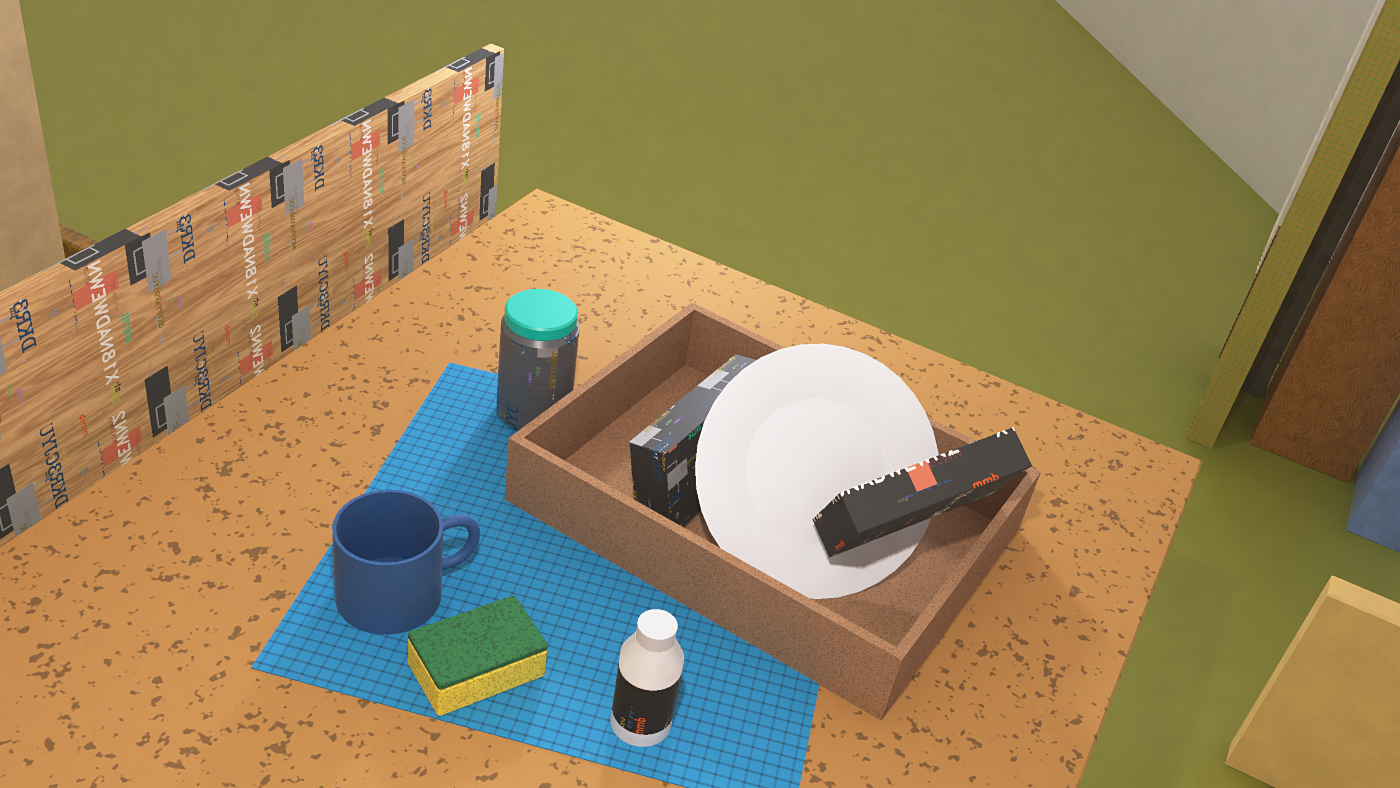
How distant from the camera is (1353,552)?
2.775 meters

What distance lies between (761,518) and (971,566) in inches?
7.44

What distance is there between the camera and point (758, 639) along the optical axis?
3.765 ft

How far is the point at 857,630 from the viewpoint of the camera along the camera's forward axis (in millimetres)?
1082

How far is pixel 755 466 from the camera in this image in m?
1.213

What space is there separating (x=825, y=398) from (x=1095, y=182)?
298.0 cm

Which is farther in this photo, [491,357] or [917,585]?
[491,357]

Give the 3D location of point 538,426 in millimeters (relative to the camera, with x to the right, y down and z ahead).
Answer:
(-147, 30, 1228)

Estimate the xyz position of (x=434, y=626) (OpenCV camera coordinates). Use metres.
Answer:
(-0.212, 0.185, 1.074)

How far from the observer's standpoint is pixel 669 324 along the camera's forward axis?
1.383m

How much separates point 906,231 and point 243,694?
2763 millimetres

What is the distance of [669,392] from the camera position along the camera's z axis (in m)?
1.412

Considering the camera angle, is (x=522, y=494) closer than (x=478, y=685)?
No

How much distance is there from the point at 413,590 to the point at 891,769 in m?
0.409

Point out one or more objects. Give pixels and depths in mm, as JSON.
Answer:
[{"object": "sponge", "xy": [476, 654], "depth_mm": 1057}, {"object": "plate", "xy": [803, 458], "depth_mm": 1223}]

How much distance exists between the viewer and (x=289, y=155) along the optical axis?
137.5cm

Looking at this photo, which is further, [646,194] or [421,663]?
[646,194]

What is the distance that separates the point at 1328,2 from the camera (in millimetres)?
3727
